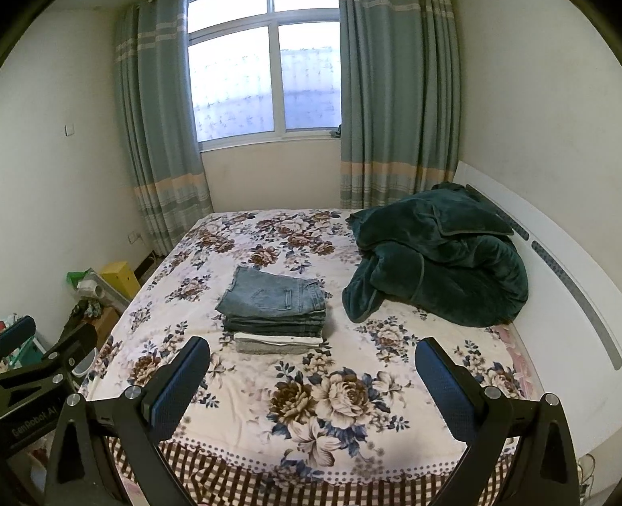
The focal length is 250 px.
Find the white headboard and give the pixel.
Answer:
[570, 284]

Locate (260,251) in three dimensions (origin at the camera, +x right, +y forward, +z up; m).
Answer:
(-0.280, 1.343, 0.008)

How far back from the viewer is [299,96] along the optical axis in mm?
1660

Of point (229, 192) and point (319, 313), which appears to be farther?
point (229, 192)

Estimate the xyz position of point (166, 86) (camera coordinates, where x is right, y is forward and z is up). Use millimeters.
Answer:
(-1155, 1397, 1369)

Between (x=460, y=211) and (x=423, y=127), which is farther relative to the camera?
(x=423, y=127)

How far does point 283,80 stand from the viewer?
1607mm

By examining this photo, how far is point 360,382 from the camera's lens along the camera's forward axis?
70.3 cm

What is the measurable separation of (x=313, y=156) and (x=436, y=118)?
3.156 ft

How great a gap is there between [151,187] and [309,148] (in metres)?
1.45

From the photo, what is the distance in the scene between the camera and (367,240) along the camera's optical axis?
3.441 feet

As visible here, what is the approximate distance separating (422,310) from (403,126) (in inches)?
50.07

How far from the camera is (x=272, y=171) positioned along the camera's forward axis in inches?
71.69

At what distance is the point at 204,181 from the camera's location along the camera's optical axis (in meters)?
1.89

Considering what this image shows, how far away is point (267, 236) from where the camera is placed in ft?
4.86

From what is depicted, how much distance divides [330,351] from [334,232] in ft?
2.71

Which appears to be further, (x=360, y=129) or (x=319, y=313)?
(x=360, y=129)

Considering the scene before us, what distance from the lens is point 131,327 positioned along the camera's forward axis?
2.916ft
